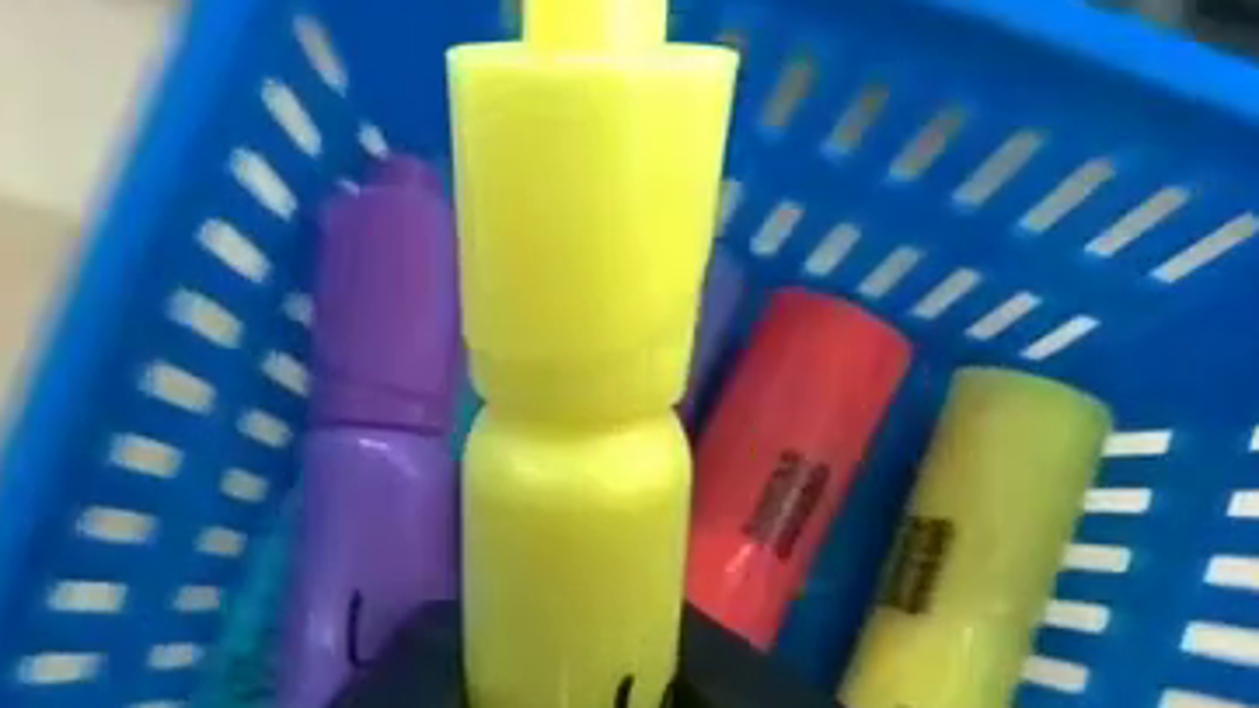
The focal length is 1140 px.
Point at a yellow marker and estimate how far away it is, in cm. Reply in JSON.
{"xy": [967, 545], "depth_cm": 13.3}
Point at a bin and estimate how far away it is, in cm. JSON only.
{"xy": [141, 580], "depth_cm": 11.9}
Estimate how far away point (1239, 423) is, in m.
0.124
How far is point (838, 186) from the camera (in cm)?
12.4
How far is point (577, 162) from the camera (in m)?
0.073
